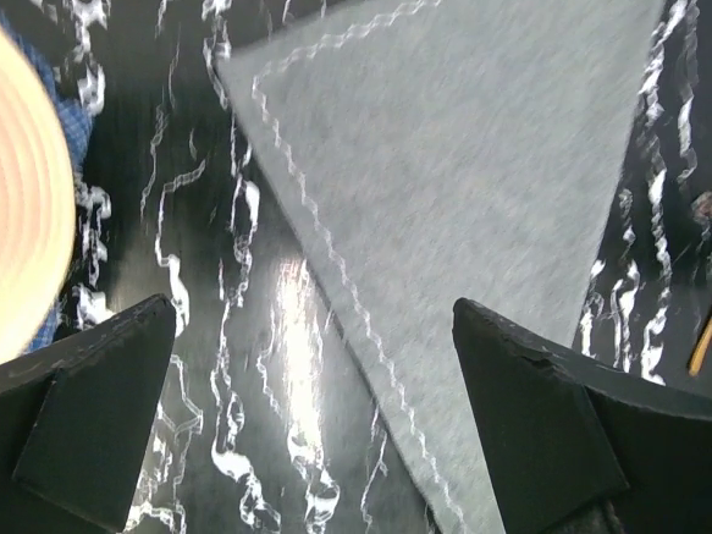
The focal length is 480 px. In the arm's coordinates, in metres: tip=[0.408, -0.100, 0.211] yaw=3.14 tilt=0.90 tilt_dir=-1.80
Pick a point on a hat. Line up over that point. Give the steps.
Hat: at (1, 185)
Spot straight below the gripper: (243, 272)
Error right in the picture ≈ -0.113 m
Error up in the picture ≈ 0.043 m
Picture right, in the arm's axes = (cos(yaw), sin(yaw)) = (cos(3.14), sin(3.14)) = (-1.000, 0.002)
Picture up, in the arm's axes = (-sin(yaw), cos(yaw)) = (-0.002, -1.000)
Move = error right × picture right + error up × picture up = -0.113 × (-1.000, 0.002) + 0.043 × (-0.002, -1.000) = (0.113, -0.043) m
Target = tip + move = (0.408, -0.100) + (0.113, -0.043) = (0.521, -0.143) m
Length of the move = √(0.113² + (-0.043)²) = 0.121 m
Lined up already (within 0.02 m)? 0.121 ≥ 0.02, so no
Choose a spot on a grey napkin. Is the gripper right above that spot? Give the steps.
Grey napkin: at (436, 127)
Spot straight below the gripper: (243, 272)
Error right in the picture ≈ 0.146 m
Error up in the picture ≈ 0.113 m
Picture right, in the arm's axes = (cos(yaw), sin(yaw)) = (cos(3.14), sin(3.14)) = (-1.000, 0.002)
Picture up, in the arm's axes = (-sin(yaw), cos(yaw)) = (-0.002, -1.000)
Move = error right × picture right + error up × picture up = 0.146 × (-1.000, 0.002) + 0.113 × (-0.002, -1.000) = (-0.146, -0.113) m
Target = tip + move = (0.408, -0.100) + (-0.146, -0.113) = (0.262, -0.213) m
Length of the move = √((-0.146)² + (-0.113)²) = 0.185 m
Lined up (within 0.02 m)? 0.185 ≥ 0.02, so no
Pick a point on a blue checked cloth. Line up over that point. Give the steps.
Blue checked cloth: at (75, 121)
Spot straight below the gripper: (243, 272)
Error right in the picture ≈ -0.091 m
Error up in the picture ≈ 0.076 m
Picture right, in the arm's axes = (cos(yaw), sin(yaw)) = (cos(3.14), sin(3.14)) = (-1.000, 0.002)
Picture up, in the arm's axes = (-sin(yaw), cos(yaw)) = (-0.002, -1.000)
Move = error right × picture right + error up × picture up = -0.091 × (-1.000, 0.002) + 0.076 × (-0.002, -1.000) = (0.091, -0.076) m
Target = tip + move = (0.408, -0.100) + (0.091, -0.076) = (0.499, -0.176) m
Length of the move = √(0.091² + (-0.076)²) = 0.119 m
Lined up already (within 0.02 m)? 0.119 ≥ 0.02, so no
